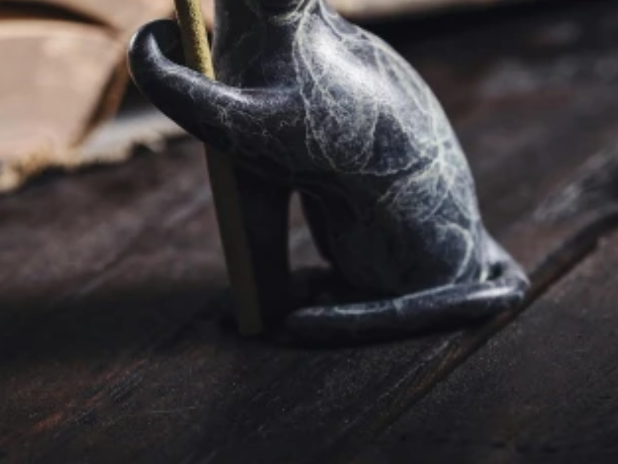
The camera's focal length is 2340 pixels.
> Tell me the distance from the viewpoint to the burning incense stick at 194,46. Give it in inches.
About 9.7 inches.
